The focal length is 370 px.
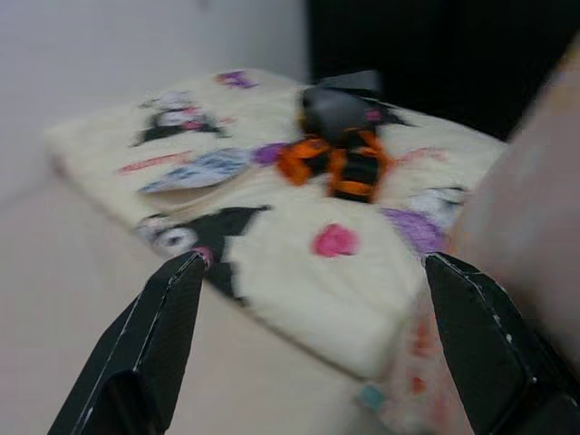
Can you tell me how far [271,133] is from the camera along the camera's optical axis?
0.823 meters

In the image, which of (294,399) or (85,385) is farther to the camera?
(294,399)

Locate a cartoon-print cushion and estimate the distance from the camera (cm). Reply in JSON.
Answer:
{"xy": [273, 208], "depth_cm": 62.3}

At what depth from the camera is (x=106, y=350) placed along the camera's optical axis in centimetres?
6.8

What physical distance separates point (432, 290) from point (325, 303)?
0.381 meters

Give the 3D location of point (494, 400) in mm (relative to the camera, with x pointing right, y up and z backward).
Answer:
(41, -37, -73)

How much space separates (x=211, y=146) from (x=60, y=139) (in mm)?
338

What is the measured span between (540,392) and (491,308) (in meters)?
0.018

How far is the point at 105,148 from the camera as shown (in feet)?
2.644

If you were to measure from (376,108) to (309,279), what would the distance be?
483 millimetres

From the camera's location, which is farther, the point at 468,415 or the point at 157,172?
the point at 157,172

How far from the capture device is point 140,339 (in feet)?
0.229

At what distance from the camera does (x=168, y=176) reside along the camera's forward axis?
2.327 ft

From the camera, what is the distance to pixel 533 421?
0.066m

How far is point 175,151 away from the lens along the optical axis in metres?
0.785

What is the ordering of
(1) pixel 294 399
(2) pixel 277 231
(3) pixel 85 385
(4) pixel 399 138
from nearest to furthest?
(3) pixel 85 385, (1) pixel 294 399, (2) pixel 277 231, (4) pixel 399 138

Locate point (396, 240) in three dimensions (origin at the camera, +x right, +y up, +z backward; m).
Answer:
(0.156, -0.036, -0.551)

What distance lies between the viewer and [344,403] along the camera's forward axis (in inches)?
16.69
